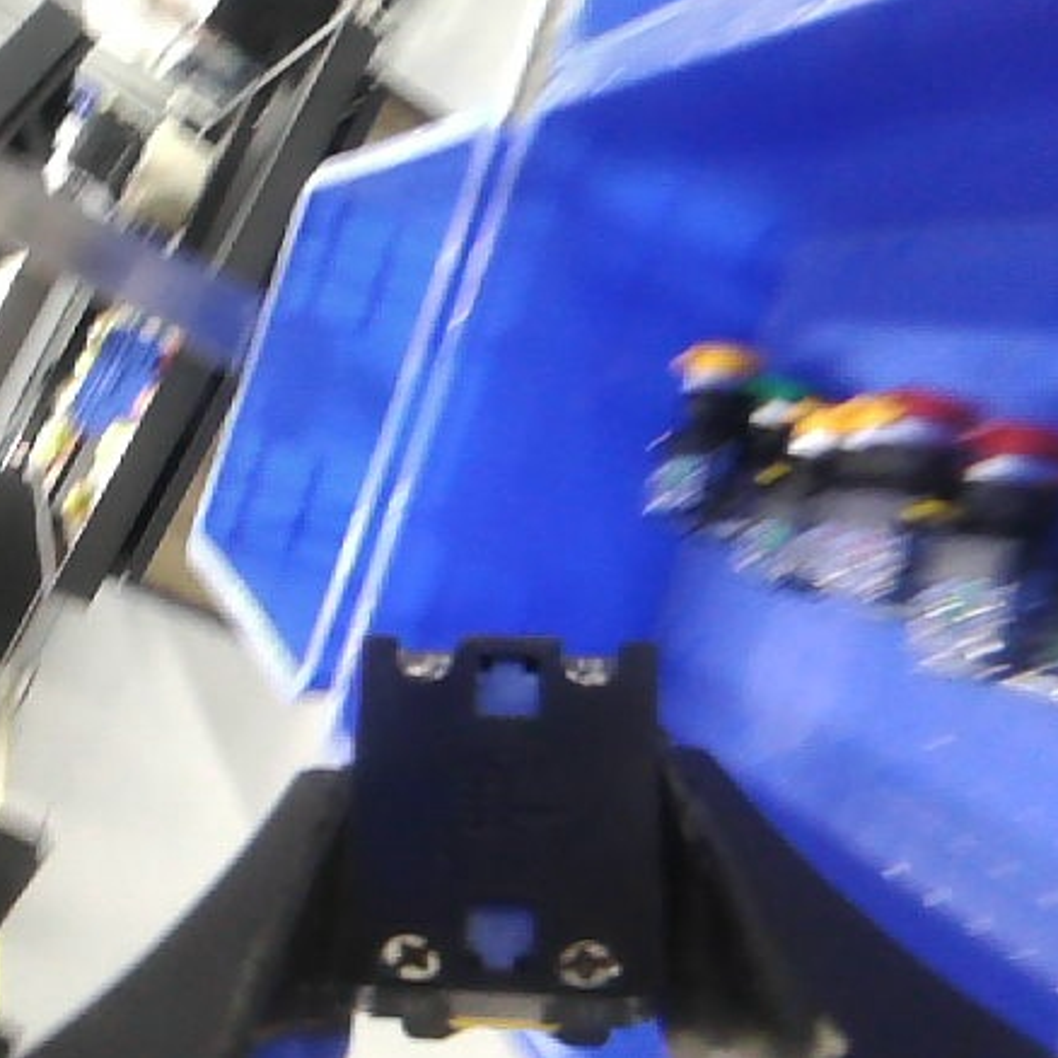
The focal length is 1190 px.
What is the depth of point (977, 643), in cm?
37.5
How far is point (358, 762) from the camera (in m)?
0.110
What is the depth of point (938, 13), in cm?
33.4
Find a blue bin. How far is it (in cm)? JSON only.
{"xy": [368, 278], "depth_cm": 100.3}
